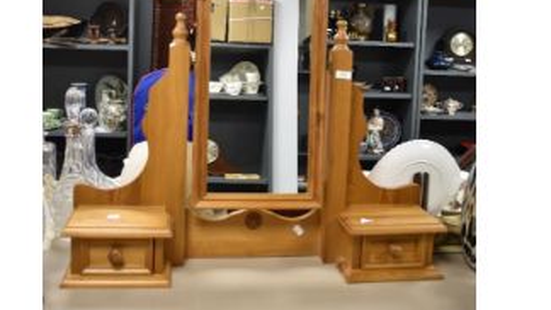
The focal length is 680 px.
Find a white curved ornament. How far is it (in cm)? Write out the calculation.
Pixel: (419, 164)
Edges: (378, 162), (460, 179)
Span in pixels = √((460 − 378)² + (179 − 162)²) = 84 px
True span ≈ 22.7 cm
Distance from the camera = focal length × true span ÷ span in pixels = 680 × 22.7 ÷ 84 = 183.8 cm
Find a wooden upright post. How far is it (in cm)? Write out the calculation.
Pixel: (170, 138)
Edges: (172, 263), (177, 14)
Span in pixels = √((177 − 172)² + (263 − 14)²) = 249 px
True span ≈ 63.7 cm
Distance from the camera = focal length × true span ÷ span in pixels = 680 × 63.7 ÷ 249 = 174.0 cm
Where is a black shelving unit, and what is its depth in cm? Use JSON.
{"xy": [87, 55], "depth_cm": 325.7}
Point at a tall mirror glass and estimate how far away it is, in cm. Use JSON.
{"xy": [259, 60], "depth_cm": 187.6}
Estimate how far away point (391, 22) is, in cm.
344.1
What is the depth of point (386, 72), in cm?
357.1
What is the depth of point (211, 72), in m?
1.805
